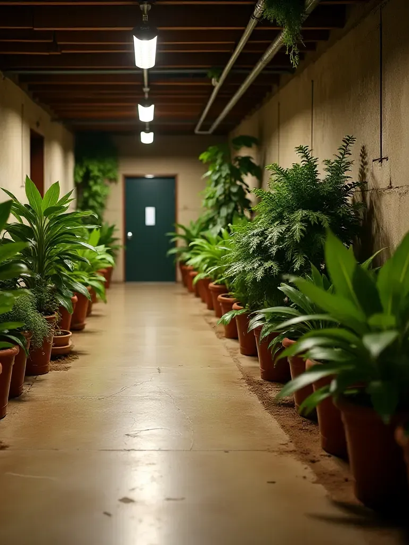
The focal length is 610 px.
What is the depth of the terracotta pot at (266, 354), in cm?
417.6
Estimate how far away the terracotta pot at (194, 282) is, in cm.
928.9
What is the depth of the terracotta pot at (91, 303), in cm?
754.7
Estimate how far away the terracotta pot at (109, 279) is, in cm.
1058.6
